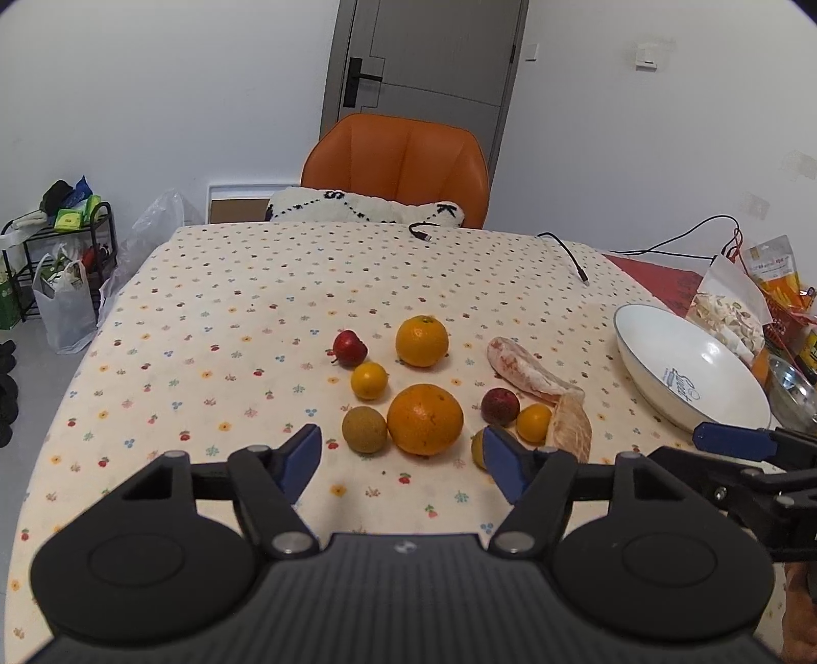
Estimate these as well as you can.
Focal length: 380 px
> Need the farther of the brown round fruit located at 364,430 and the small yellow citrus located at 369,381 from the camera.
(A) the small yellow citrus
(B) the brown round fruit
A
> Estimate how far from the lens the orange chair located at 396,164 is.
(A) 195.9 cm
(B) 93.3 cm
B
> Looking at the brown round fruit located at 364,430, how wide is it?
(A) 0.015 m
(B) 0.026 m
B
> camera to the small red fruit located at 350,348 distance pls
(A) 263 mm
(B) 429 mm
A
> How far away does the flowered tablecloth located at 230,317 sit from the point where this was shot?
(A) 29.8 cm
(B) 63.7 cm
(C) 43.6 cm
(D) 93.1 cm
A
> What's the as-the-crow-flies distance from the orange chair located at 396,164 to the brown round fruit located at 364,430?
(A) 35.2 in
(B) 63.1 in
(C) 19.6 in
A
